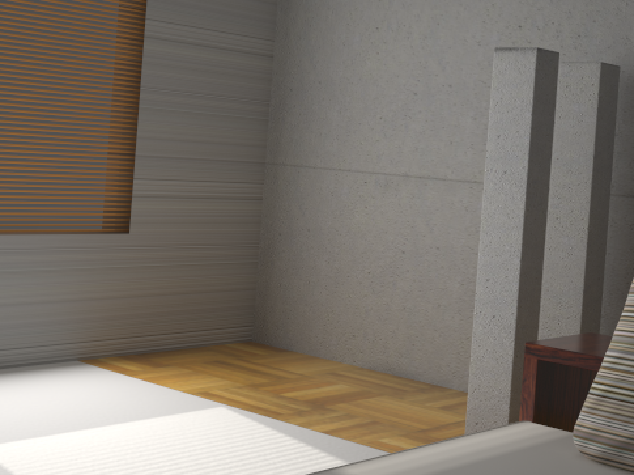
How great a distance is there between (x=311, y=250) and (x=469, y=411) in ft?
6.46

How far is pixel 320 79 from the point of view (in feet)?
22.2

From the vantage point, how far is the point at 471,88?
615 centimetres

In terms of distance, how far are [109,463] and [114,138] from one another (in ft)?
8.33

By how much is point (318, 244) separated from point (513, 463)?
4.08m

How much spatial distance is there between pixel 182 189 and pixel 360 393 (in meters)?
1.54

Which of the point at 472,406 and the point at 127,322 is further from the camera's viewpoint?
the point at 127,322

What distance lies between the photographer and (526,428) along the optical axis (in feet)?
10.3

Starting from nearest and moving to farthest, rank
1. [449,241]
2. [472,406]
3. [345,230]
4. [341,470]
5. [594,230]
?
1. [341,470]
2. [472,406]
3. [594,230]
4. [449,241]
5. [345,230]

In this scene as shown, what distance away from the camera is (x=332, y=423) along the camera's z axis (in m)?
5.23

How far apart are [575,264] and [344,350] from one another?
1.69 metres

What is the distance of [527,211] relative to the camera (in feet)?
16.2

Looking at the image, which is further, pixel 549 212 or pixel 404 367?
pixel 404 367

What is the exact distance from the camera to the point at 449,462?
107 inches

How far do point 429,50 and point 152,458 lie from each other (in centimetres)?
293

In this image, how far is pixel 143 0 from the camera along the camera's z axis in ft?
20.3

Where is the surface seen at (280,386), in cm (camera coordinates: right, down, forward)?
(-19, 74, 589)

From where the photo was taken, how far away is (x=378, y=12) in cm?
650

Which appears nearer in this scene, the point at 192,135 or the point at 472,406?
the point at 472,406

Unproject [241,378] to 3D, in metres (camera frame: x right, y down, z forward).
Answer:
(-0.39, 0.72, 5.98)

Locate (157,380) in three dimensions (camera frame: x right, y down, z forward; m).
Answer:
(-0.79, 0.70, 5.75)

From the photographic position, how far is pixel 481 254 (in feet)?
16.5

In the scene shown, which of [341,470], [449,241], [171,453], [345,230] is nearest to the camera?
[341,470]
